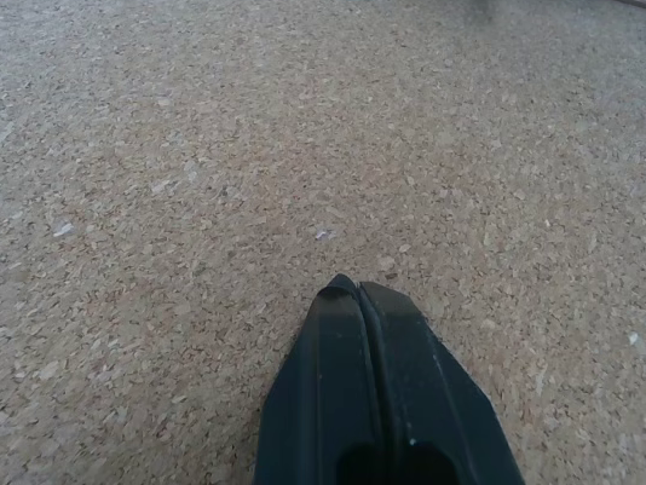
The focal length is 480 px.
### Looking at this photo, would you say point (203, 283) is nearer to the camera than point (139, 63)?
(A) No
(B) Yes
B

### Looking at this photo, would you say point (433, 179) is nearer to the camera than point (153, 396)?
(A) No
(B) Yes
A

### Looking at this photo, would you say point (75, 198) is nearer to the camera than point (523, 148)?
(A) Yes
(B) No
A

